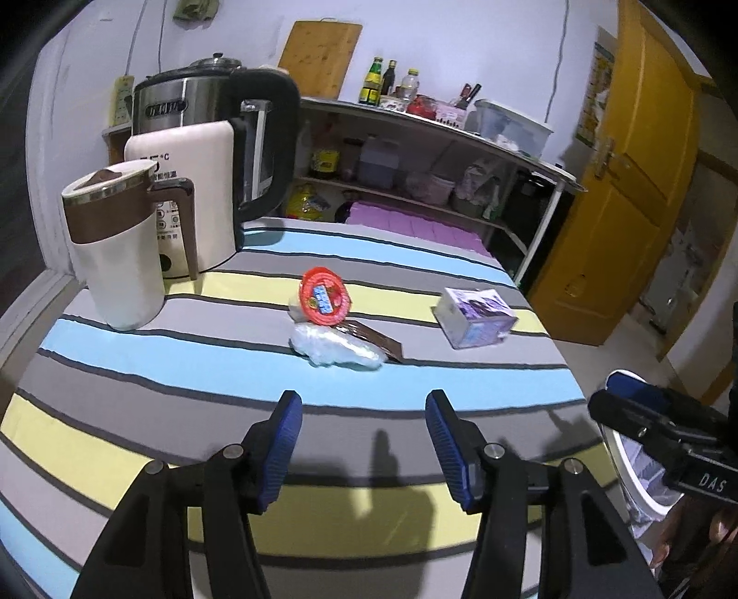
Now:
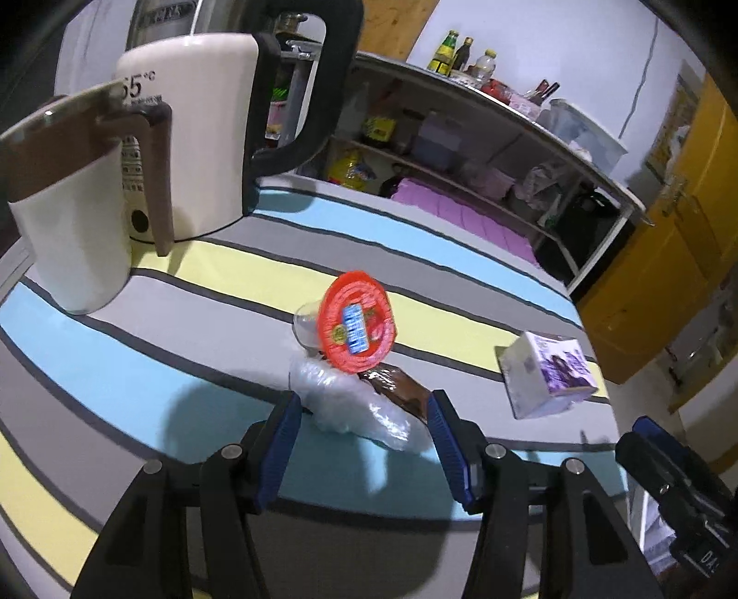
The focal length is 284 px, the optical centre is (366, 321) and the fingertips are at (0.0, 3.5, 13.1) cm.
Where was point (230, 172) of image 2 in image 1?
[224, 220]
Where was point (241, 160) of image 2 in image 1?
[231, 211]
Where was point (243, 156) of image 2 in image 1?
[232, 208]
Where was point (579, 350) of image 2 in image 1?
[497, 296]
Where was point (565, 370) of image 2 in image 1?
[482, 307]
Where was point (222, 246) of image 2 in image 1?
[228, 273]
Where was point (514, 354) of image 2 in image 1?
[442, 307]
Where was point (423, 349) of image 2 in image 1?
[376, 313]
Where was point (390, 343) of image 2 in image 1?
[347, 308]
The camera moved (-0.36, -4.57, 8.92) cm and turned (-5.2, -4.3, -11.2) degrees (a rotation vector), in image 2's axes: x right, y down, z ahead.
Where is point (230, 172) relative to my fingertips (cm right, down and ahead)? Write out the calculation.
In image 1: (224, 220)
Lens distortion: too large to triangulate
Depth by eye ≈ 17.4 cm
Right of the camera ≈ -10.2 cm
Down from the camera ≈ -11.3 cm
Offset = (right, down, depth) - fingertips = (-10.2, -11.3, 17.4) - (0.0, 3.5, 13.1) = (-10.2, -14.8, 4.3) cm
Is that point where the fingertips would close? no
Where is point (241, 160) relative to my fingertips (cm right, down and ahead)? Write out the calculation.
In image 1: (231, 211)
Lens distortion: too large to triangulate
Depth by eye ≈ 17.7 cm
Right of the camera ≈ -9.5 cm
Down from the camera ≈ -12.4 cm
Offset = (right, down, depth) - fingertips = (-9.5, -12.4, 17.7) - (0.0, 3.5, 13.1) = (-9.5, -15.9, 4.6) cm
Is that point where the fingertips would close? no
